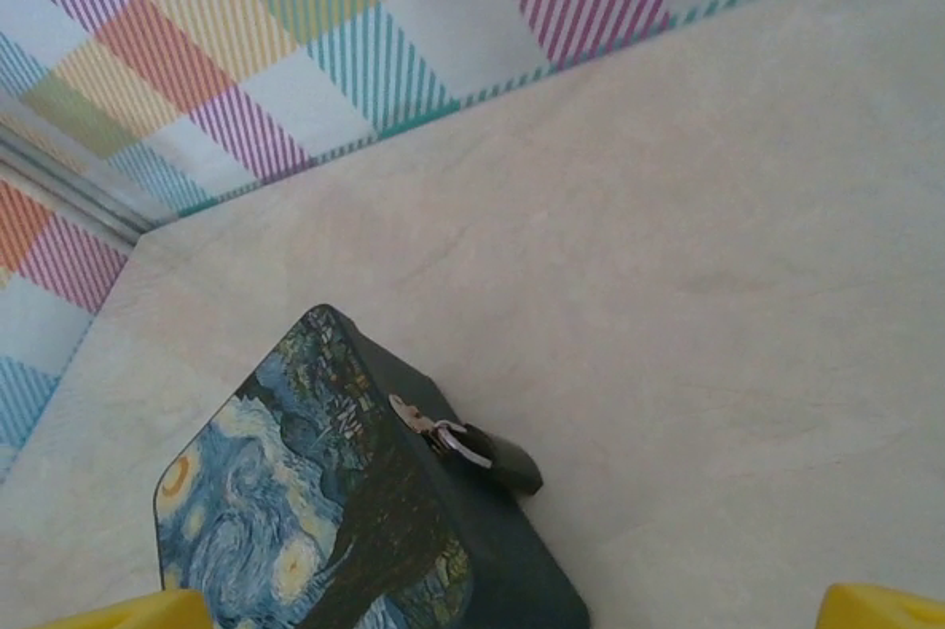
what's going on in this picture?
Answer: a dark box with a starry night style painting on it and a lock on its side sits on a pale surface, next to panels with colorful striped checks.
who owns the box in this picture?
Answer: i can't tell who owns it from the photo.
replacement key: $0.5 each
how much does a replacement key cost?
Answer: a replacement key costs $0.5.
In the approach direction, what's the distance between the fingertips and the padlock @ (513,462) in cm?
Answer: 15 cm
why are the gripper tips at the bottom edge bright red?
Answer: they're actually yellow, not red.
